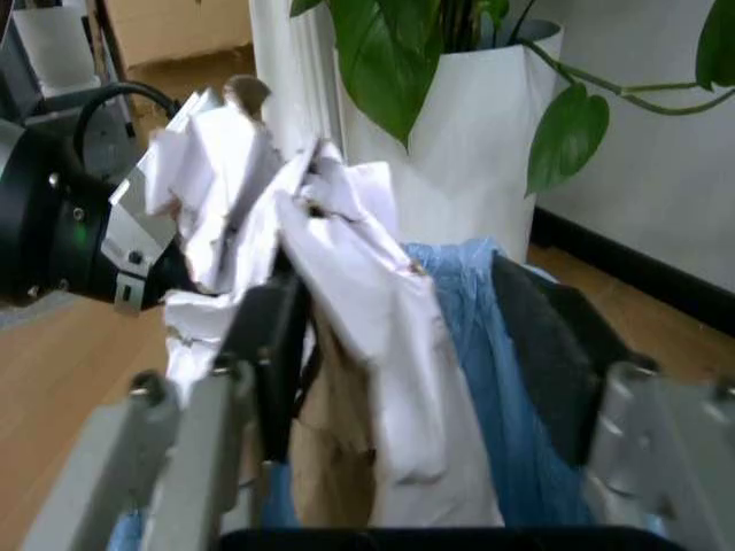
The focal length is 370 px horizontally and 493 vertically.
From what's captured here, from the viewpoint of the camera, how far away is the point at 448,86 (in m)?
0.486

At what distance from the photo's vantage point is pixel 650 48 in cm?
68.3

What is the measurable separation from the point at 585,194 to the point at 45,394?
1170 millimetres

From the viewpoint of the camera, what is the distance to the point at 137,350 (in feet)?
2.489

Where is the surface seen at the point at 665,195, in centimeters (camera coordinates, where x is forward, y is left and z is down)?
(71.9, -59.4, -12.1)

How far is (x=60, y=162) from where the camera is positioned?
0.166 m

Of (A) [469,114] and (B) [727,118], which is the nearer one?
(A) [469,114]

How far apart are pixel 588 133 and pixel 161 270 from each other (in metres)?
0.391

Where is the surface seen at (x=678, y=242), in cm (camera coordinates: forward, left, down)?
(71.8, -61.9, -5.1)

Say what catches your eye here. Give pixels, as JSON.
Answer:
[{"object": "crumpled paper wad", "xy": [356, 296]}]

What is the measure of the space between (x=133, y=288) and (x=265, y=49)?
769 mm

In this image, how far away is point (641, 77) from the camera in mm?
703

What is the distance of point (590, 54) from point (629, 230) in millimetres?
292

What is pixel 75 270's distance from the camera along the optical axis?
0.556 ft

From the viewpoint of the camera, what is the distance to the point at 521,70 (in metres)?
0.491

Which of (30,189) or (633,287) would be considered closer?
(30,189)

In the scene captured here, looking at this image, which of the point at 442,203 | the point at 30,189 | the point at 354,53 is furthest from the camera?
the point at 442,203

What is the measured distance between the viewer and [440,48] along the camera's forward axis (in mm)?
373
